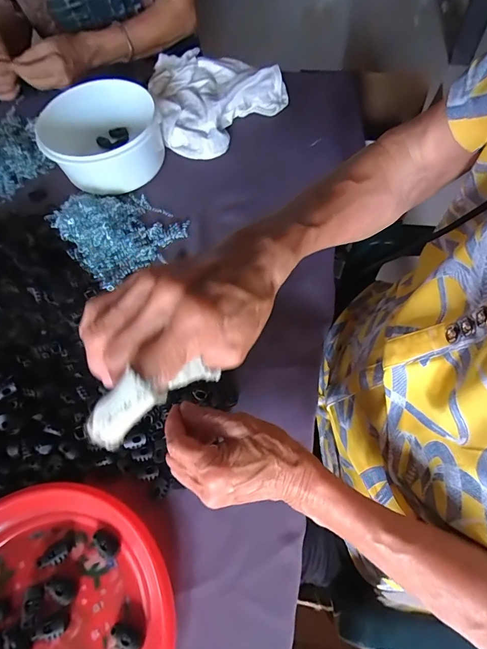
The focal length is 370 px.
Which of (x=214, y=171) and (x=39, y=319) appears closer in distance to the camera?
(x=39, y=319)

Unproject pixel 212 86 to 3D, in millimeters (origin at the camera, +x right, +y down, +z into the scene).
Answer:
(-48, -381, 592)

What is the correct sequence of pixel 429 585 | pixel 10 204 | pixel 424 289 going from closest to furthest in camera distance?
pixel 429 585, pixel 424 289, pixel 10 204

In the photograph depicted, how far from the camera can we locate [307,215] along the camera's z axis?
265 millimetres

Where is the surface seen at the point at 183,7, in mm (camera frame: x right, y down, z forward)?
(-103, -547, 639)

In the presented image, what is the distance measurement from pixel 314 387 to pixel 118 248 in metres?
0.298

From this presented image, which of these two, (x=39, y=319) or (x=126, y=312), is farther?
(x=39, y=319)

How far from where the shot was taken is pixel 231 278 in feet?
0.676

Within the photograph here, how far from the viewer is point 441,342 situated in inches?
11.13

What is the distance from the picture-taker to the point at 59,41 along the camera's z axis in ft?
1.882

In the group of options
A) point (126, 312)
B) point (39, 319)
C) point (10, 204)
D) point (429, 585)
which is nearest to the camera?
point (126, 312)

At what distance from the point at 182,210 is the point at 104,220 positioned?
0.337 feet

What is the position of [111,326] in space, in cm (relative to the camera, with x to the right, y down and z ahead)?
(-7.1, 0.1, 20.5)

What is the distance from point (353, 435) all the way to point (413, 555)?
12.5cm

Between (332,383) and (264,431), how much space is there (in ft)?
0.514

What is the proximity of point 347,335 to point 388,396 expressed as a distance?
0.132 meters

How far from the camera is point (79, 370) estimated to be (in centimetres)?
42.9

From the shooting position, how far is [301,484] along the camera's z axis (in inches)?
11.00

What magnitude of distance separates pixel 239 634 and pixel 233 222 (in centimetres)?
44.2

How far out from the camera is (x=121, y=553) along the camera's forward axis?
346mm

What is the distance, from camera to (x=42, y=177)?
57.1 centimetres

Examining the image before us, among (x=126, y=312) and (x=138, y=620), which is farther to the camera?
(x=138, y=620)

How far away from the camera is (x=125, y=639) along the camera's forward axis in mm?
314
